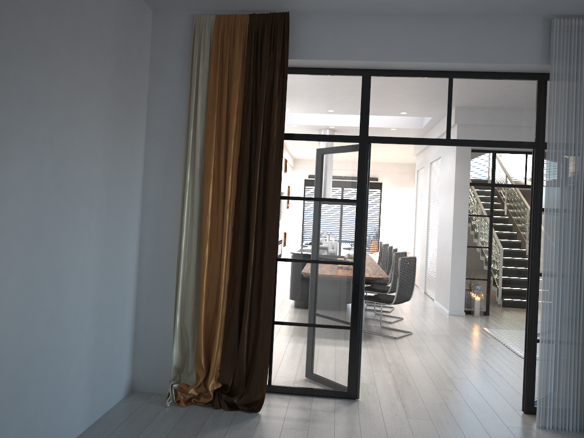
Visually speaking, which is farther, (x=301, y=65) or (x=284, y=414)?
(x=301, y=65)

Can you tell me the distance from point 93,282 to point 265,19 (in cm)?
233

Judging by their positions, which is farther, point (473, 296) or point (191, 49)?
point (473, 296)

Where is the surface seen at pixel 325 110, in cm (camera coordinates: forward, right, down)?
(419, 28, -79)

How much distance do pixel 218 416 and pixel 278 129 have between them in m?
2.15

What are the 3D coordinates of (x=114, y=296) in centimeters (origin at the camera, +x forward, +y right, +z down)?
(366, -128, 65)

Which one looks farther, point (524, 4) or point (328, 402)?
point (328, 402)

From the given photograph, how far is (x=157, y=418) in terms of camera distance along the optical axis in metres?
3.55

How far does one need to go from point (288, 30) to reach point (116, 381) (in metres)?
2.95

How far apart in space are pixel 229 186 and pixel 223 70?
0.92 metres

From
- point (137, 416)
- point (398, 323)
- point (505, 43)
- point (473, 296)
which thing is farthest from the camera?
point (473, 296)

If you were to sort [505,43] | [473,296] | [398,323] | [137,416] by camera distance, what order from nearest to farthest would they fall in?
1. [137,416]
2. [505,43]
3. [398,323]
4. [473,296]

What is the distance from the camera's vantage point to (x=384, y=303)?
21.1 feet

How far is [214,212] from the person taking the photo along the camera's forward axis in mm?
3958

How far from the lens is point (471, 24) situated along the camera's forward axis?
3885mm

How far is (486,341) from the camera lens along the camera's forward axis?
6.38 metres

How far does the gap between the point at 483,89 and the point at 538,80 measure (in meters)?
0.43

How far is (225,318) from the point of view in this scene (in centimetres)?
390

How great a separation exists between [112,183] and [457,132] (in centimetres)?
269

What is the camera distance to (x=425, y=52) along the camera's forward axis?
3911mm

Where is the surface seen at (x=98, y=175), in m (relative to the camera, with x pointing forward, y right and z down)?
(3.32, -1.27, -0.20)

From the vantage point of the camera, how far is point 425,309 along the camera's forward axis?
8.48 metres

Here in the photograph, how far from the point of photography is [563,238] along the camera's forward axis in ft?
12.3
